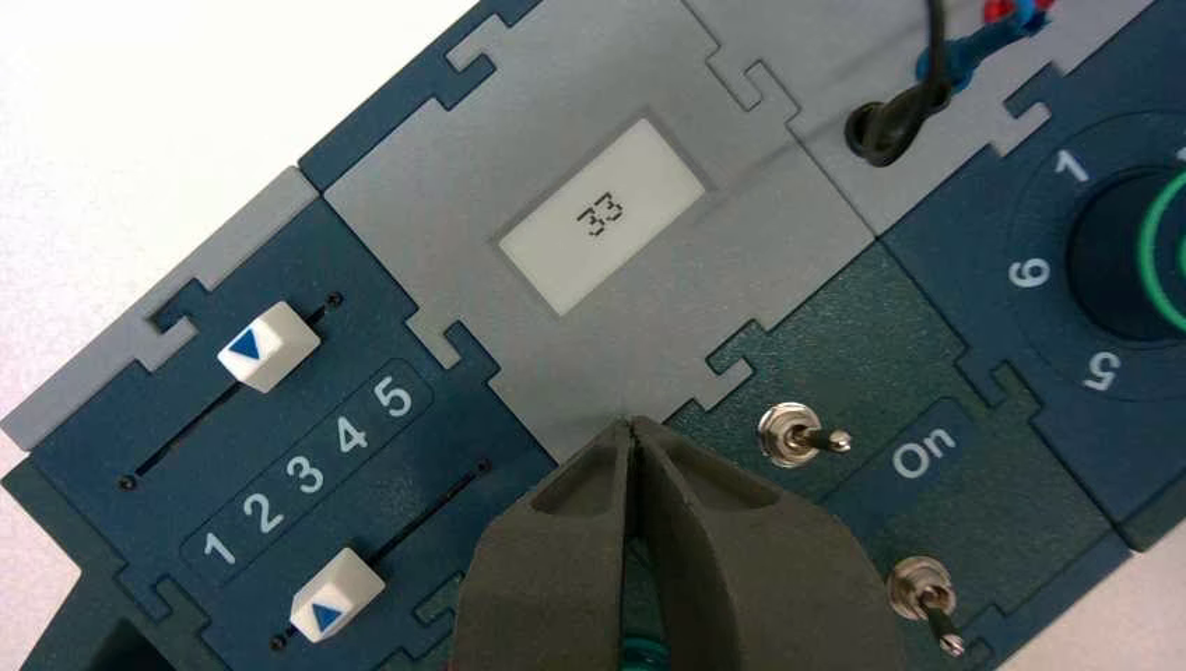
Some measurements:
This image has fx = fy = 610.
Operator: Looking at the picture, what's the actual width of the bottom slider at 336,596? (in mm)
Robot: 14 mm
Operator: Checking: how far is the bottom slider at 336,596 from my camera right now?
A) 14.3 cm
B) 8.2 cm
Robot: A
